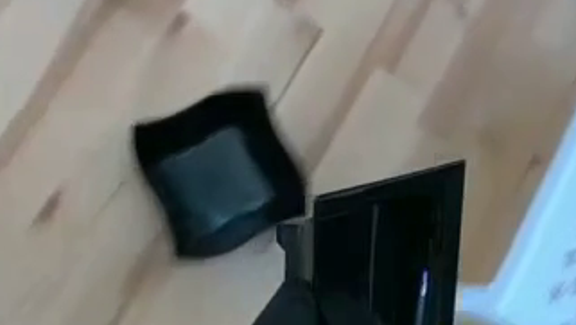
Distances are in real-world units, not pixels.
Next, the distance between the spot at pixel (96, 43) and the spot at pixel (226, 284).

17.3 centimeters.

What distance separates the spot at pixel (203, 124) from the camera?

35.1 centimeters.

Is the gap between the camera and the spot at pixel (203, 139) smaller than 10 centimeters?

Nope.

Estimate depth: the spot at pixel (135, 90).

37.0 centimeters.

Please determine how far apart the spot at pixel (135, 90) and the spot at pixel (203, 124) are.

5.5 centimeters.

